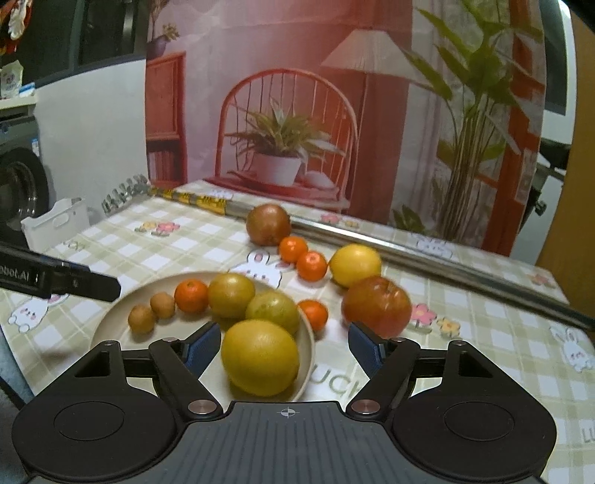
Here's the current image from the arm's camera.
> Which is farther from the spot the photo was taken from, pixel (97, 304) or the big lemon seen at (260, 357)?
pixel (97, 304)
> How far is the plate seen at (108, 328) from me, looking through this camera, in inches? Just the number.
8.7
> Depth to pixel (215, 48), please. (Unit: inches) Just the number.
24.7
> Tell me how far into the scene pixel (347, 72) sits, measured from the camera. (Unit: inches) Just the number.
22.3
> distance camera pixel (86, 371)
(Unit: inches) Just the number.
2.4
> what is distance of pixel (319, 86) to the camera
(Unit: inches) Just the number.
24.0
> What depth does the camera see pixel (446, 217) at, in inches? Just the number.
25.4
